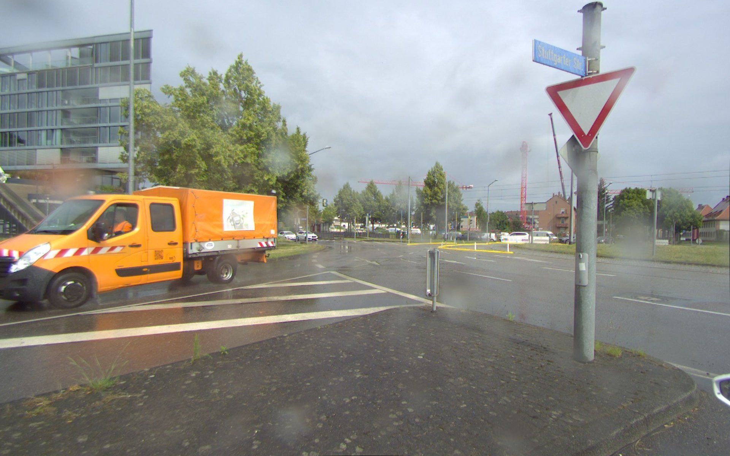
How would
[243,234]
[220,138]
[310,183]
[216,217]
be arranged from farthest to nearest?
1. [310,183]
2. [220,138]
3. [243,234]
4. [216,217]

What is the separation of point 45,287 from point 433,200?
70.2m

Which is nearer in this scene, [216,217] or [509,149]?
[509,149]

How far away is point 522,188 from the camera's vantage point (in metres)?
4.22

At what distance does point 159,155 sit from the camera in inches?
676

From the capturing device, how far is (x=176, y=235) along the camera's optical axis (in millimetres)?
9035

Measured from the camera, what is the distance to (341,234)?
59.4 metres

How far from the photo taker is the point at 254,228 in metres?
11.3

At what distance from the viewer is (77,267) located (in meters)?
7.23

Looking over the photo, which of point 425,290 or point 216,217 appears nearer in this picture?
point 425,290

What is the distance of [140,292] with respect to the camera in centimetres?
822

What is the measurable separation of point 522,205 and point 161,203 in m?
35.0

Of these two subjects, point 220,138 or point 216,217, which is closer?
point 216,217

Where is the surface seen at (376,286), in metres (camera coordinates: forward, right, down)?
(9.37, 0.22, 1.34)

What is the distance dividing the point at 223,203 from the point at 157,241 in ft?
6.74

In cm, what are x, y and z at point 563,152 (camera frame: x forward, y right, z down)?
(403, 211, -81)

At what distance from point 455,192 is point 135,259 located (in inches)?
2677

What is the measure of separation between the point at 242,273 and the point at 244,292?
709 mm

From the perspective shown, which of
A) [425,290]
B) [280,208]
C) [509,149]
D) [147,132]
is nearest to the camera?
[509,149]

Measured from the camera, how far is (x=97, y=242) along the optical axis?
7902mm

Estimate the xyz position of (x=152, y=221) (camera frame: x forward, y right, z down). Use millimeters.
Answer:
(8744, -5034, -211)

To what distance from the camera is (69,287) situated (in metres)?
7.17

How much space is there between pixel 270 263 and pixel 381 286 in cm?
429
